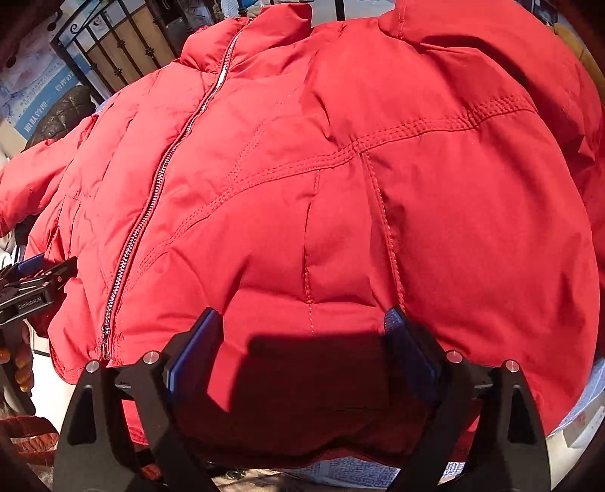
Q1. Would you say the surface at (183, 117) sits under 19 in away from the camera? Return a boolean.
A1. true

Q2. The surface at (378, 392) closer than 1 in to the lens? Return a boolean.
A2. false

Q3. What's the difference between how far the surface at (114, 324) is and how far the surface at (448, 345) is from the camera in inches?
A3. The surface at (114, 324) is 1.1 in farther back.

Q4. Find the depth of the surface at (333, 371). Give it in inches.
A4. It's roughly 3.9 in from the lens.

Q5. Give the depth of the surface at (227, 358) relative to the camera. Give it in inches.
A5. Its depth is about 4.2 in.

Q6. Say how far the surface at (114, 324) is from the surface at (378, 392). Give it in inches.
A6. 6.6 in

